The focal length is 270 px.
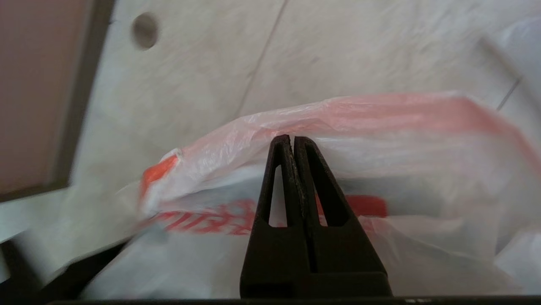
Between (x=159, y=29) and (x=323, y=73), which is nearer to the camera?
(x=323, y=73)

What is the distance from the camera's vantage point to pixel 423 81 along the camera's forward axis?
0.33 m

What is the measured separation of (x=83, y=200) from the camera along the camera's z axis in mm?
576

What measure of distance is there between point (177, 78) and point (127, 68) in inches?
4.51

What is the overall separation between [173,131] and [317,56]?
0.888 feet

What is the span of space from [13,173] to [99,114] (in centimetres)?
18.2

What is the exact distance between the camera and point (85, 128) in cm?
54.8

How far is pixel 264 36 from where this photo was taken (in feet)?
1.31

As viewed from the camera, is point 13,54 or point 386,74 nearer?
point 386,74

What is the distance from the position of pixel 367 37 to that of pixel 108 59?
457 mm

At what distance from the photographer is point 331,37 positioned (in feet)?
1.21

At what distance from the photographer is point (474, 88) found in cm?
31.0

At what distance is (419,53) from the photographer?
330 millimetres

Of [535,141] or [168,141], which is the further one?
[168,141]

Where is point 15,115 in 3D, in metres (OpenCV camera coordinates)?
(-0.428, -0.062, 0.450)

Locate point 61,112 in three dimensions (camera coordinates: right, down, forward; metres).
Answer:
(-0.397, -0.076, 0.509)

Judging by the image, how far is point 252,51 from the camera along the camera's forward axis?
1.336ft
